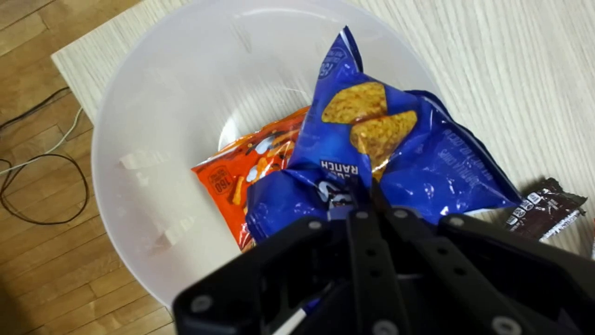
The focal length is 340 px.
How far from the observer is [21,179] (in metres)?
0.996

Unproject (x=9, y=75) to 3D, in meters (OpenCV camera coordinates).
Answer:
(-0.820, -0.260, 0.965)

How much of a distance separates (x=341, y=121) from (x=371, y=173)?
27 mm

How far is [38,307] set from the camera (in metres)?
1.069

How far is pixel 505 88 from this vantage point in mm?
269

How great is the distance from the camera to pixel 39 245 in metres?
1.029

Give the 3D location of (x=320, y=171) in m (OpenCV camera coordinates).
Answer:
(0.010, 0.002, 0.158)

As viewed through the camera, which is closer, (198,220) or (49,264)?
(198,220)

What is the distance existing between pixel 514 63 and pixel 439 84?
5.9 centimetres

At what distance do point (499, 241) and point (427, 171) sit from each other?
51 mm

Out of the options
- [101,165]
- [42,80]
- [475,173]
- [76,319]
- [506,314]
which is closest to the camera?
[506,314]

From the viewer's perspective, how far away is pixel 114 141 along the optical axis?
190 millimetres

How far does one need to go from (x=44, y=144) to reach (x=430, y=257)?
117.6cm

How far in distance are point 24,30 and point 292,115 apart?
1085 millimetres

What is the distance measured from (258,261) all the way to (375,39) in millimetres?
148

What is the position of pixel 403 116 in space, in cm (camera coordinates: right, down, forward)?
(4.7, -2.3, 15.4)

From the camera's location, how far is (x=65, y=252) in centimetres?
103.3

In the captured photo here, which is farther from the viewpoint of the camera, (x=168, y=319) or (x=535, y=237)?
(x=535, y=237)

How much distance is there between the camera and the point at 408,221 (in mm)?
123

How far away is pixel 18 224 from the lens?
1.018 metres

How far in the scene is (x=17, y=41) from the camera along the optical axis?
0.953 metres

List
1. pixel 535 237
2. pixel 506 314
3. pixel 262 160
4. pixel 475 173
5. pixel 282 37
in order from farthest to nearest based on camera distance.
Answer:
pixel 535 237 → pixel 262 160 → pixel 282 37 → pixel 475 173 → pixel 506 314
